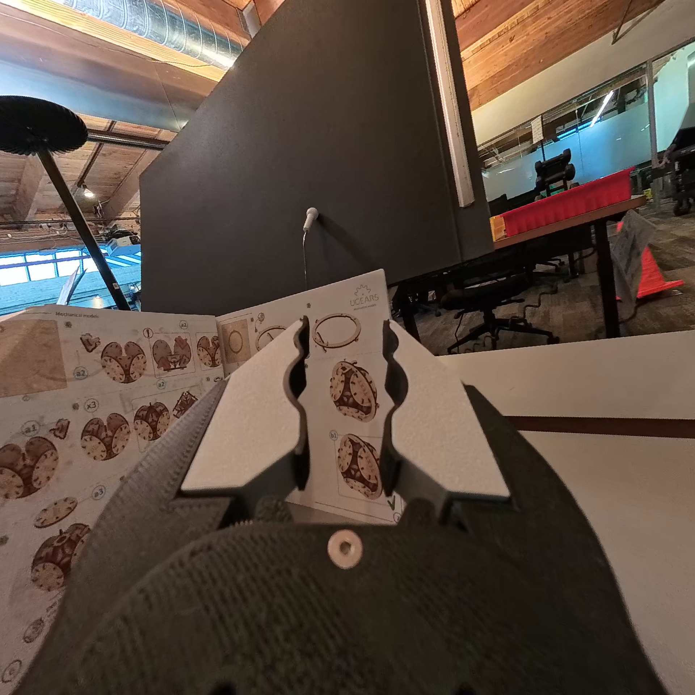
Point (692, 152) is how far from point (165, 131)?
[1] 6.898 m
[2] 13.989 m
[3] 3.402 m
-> [1] 6.898 m
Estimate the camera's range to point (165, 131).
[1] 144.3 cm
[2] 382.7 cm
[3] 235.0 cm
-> [2] 382.7 cm
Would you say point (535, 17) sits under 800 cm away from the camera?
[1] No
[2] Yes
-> [2] Yes
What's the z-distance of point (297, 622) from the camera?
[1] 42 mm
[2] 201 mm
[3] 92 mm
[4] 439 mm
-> [1] 42 mm
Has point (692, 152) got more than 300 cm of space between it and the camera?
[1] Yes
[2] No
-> [1] Yes
